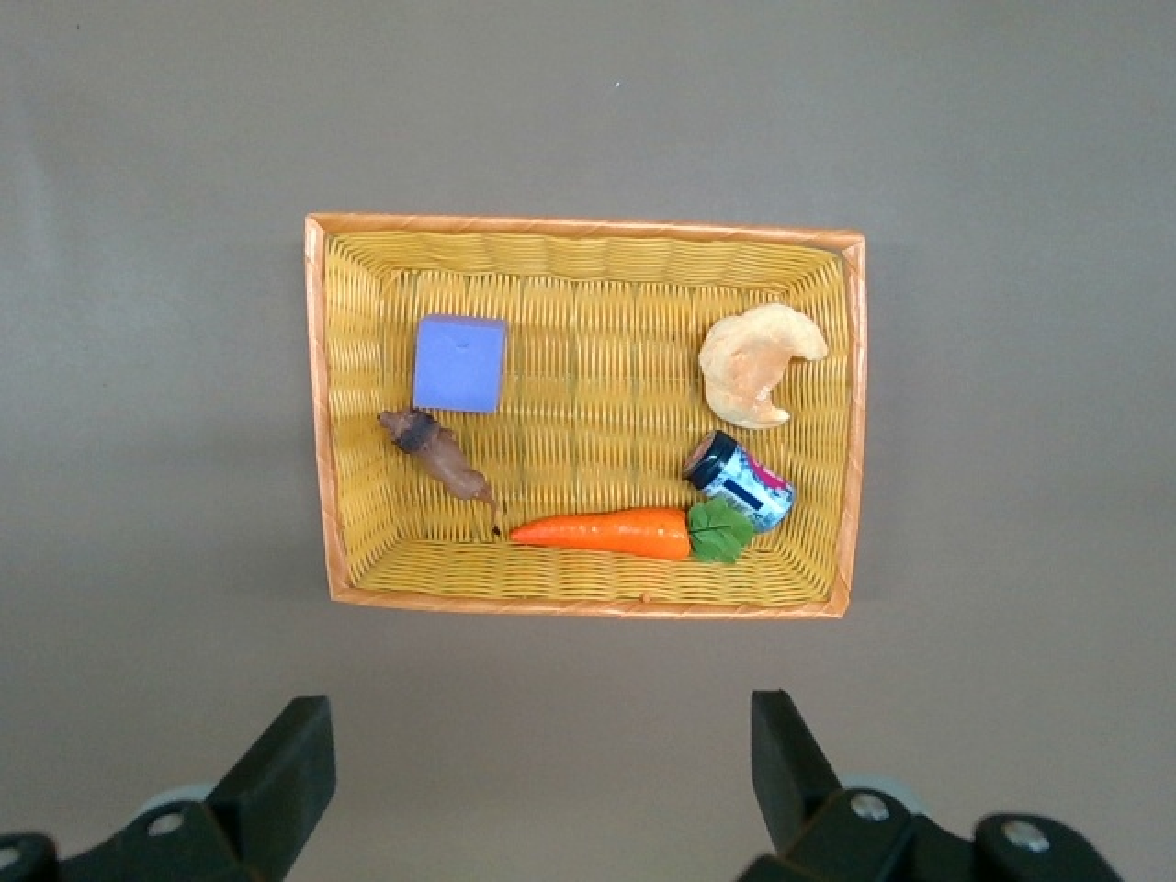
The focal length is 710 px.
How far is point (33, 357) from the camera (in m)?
0.562
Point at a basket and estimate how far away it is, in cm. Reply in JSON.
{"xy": [610, 304], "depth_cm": 55.0}
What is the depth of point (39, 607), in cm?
59.0
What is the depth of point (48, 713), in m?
0.602
